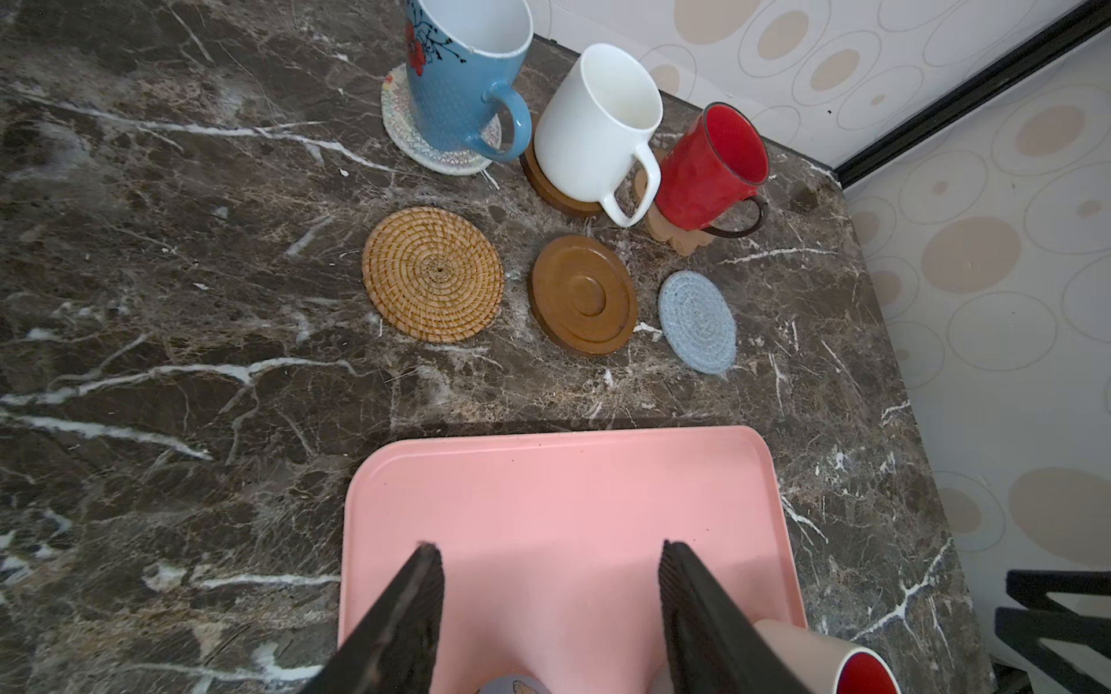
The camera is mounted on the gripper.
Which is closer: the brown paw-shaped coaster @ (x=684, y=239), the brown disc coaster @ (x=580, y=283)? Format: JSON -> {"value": "brown disc coaster"}
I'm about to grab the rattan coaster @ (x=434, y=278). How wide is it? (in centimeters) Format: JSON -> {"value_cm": 10.7}
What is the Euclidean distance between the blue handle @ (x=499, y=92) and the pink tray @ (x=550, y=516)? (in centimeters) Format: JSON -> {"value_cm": 28.3}
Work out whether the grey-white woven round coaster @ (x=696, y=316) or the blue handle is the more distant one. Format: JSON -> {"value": "grey-white woven round coaster"}
